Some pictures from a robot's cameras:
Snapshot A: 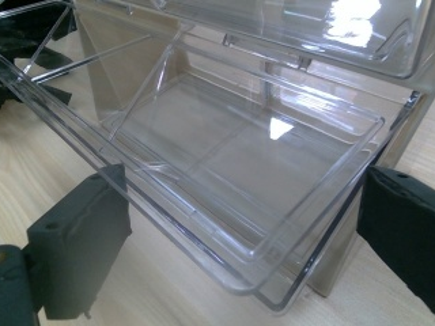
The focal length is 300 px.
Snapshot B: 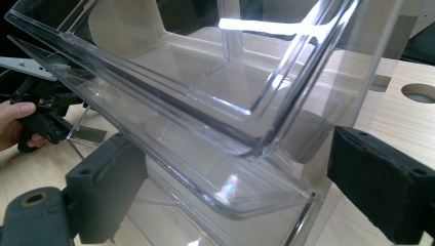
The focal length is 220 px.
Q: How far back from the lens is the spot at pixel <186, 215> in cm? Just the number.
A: 25
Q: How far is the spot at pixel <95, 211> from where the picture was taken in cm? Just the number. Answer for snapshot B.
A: 7
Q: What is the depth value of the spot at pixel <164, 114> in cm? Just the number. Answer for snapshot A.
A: 31
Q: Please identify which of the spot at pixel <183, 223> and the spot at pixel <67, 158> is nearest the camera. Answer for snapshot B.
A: spot at pixel <183, 223>
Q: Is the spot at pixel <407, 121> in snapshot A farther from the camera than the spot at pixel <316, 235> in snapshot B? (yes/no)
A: No.
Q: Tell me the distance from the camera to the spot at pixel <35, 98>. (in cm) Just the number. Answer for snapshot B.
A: 33
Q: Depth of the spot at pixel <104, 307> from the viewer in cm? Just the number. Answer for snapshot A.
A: 19
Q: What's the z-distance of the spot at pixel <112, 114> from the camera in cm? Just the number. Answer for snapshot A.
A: 32
